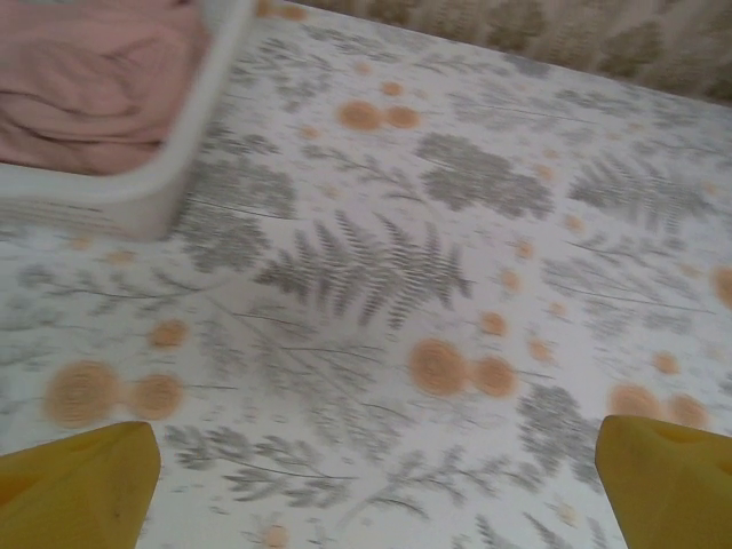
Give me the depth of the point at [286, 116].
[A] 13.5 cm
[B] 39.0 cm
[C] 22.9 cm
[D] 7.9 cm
B
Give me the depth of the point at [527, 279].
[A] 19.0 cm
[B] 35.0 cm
B
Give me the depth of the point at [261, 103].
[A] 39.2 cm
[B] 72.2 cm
A
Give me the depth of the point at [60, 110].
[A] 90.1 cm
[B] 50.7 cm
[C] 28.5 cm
C
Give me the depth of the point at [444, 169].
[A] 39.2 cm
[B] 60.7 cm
A
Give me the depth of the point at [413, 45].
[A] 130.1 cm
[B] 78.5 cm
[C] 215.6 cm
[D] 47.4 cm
D
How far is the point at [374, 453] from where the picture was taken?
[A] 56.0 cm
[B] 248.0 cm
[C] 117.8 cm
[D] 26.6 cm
D
